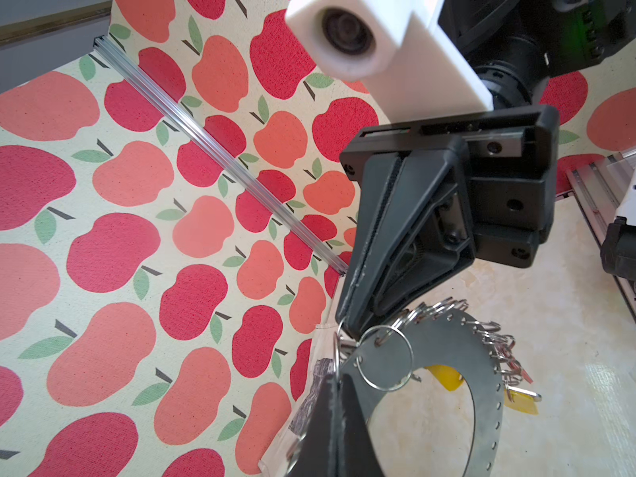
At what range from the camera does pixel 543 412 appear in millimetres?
375

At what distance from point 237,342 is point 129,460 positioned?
28.0cm

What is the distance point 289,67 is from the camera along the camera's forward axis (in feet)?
2.036

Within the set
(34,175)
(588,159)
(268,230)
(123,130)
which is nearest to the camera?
(588,159)

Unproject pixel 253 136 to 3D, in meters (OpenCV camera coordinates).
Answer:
(-0.185, -0.280, 0.795)

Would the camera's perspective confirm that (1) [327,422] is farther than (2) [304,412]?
No

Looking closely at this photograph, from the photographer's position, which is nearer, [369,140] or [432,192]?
[432,192]

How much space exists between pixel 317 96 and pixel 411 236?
0.624 m

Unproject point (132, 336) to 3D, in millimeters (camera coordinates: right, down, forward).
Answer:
(-401, 199, 617)

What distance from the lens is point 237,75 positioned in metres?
0.681

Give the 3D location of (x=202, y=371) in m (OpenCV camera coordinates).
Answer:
(-0.277, 0.301, 0.676)

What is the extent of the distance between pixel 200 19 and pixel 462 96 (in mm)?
728

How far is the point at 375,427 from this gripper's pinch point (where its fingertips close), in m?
0.577

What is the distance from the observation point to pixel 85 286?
0.599 m

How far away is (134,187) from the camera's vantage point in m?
0.712

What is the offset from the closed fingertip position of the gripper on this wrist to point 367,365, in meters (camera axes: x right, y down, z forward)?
(0.015, 0.001, 0.020)

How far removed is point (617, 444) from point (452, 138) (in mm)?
463

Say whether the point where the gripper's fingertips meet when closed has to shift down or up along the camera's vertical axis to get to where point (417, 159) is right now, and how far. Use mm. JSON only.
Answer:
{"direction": "up", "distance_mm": 82}

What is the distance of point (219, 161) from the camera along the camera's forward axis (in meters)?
0.871

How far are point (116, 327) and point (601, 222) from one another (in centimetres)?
98.5

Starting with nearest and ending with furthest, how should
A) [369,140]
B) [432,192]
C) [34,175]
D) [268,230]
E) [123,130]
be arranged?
[432,192], [369,140], [34,175], [123,130], [268,230]

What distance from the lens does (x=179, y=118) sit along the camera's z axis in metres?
0.811

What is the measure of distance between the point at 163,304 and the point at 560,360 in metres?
0.798

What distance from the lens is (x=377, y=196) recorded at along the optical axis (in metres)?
0.121

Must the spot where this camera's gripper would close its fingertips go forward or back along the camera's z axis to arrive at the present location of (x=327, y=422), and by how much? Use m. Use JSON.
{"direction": "back", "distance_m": 0.024}

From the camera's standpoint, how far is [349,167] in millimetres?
161

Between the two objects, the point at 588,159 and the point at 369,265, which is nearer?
the point at 369,265
